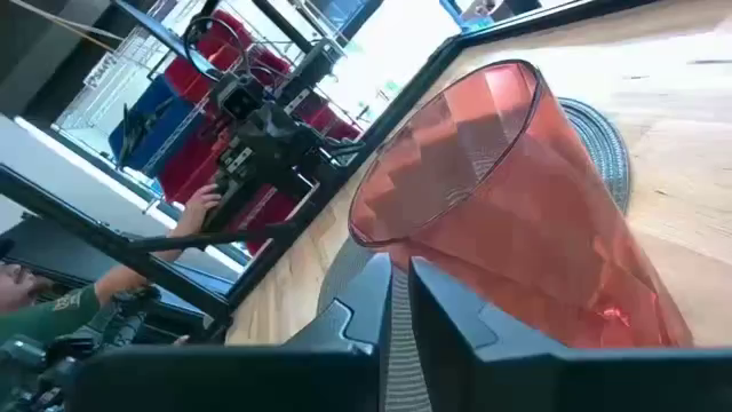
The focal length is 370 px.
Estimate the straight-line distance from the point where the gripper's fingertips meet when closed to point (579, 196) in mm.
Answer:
57

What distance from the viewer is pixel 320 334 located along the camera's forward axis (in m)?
0.061

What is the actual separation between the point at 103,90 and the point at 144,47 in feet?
1.327

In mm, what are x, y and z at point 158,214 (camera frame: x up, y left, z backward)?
(-54, 1573, -2794)

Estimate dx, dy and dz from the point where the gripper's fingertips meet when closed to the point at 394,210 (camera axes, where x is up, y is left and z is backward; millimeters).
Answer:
(17, -1, -41)

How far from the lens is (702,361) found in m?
0.035

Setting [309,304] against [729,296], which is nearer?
[729,296]

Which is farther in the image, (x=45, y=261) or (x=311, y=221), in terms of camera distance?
(x=45, y=261)

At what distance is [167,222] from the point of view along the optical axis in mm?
2823

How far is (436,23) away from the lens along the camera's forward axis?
327.8cm

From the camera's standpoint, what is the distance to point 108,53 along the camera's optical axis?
244.9 cm

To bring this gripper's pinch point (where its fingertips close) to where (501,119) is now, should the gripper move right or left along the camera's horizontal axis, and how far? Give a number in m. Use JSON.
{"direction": "right", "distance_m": 0.039}

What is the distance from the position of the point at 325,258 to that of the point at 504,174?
20.49 inches

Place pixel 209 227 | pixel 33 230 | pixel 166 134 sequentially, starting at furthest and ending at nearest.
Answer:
1. pixel 33 230
2. pixel 166 134
3. pixel 209 227

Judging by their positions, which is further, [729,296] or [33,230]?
[33,230]

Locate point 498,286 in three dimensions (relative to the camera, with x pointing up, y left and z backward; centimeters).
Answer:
(-2.3, -3.9, -10.9)

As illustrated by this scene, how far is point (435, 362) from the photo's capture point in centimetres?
7.8

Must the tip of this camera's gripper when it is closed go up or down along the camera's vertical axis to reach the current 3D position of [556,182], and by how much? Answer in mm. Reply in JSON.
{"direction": "up", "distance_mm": 26}

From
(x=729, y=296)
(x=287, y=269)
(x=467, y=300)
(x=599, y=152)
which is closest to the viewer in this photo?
(x=467, y=300)

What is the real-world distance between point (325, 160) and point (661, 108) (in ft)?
1.871

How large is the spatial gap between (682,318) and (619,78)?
237 mm

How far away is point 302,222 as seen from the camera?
79.2cm

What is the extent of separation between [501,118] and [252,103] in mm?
520

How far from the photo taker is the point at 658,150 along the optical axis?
252 mm

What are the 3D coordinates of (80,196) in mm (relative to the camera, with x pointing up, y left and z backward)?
(81, 2059, -2648)

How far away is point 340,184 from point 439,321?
699 millimetres

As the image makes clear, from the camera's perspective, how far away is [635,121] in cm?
28.4
